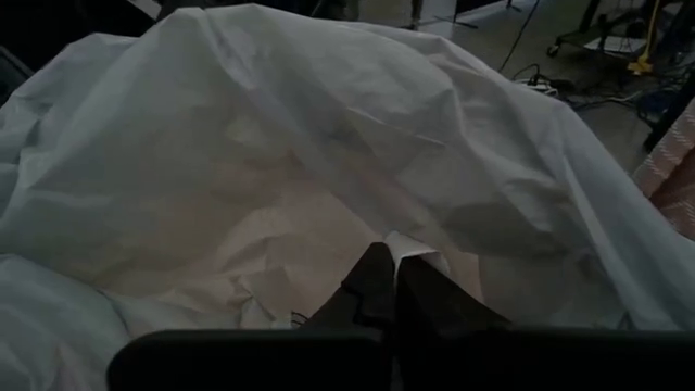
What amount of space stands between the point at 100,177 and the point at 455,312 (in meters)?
0.138

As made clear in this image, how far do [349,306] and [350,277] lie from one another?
0.046 ft

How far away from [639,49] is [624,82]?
191 mm

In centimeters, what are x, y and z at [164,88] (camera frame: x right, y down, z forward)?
(-7.0, -4.1, 13.1)

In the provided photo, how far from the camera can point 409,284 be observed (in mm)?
77

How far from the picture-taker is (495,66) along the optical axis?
230.3cm

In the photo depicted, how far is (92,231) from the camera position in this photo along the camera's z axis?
0.451 ft

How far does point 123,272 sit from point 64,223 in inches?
1.12

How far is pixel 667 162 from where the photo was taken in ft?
2.781

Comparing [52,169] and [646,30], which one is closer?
[52,169]

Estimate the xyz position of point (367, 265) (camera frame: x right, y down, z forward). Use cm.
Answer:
(0.4, 1.7, 8.7)

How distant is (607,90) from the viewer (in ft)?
6.627

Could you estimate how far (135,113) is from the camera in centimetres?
13.0

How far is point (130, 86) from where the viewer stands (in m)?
0.128

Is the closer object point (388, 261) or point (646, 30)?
point (388, 261)

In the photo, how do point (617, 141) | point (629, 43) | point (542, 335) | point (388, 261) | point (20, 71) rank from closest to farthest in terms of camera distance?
point (542, 335), point (388, 261), point (20, 71), point (617, 141), point (629, 43)

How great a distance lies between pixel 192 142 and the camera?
0.139 metres
